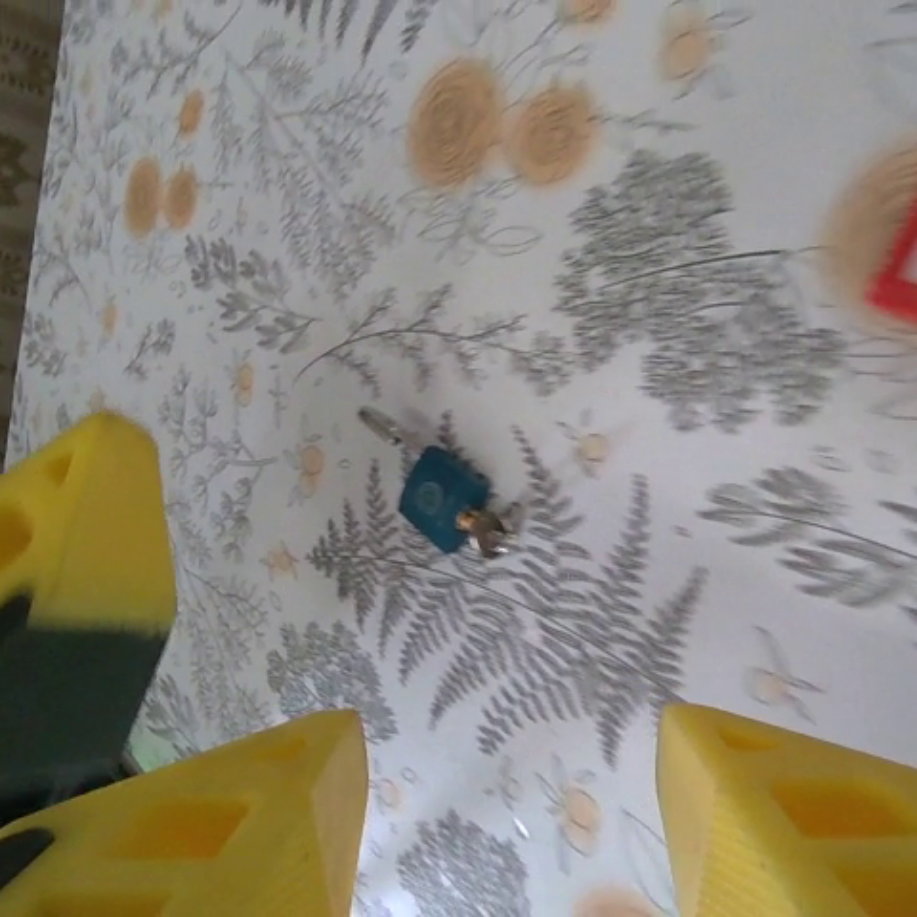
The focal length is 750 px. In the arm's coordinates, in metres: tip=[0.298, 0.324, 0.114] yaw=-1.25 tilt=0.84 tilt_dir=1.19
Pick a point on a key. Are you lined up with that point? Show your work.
Key: pixel (444, 497)
Where the gripper would land if it went straight down: (790, 632)
Error right in the picture ≈ -0.098 m
Error up in the picture ≈ 0.032 m
Picture right, in the arm's axes = (cos(yaw), sin(yaw)) = (cos(-1.25), sin(-1.25)) = (0.315, -0.949)
Picture up, in the arm's axes = (-sin(yaw), cos(yaw)) = (0.949, 0.315)
Move = error right * picture right + error up * picture up = -0.098 * (0.315, -0.949) + 0.032 * (0.949, 0.315) = (-0.001, 0.103) m
Goal = tip + move = (0.298, 0.324) + (-0.001, 0.103) = (0.297, 0.427) m
Length of the move = sqrt((-0.001)^2 + 0.103^2) = 0.103 m
Lined up (within 0.02 m)? 0.103 >= 0.02, so no
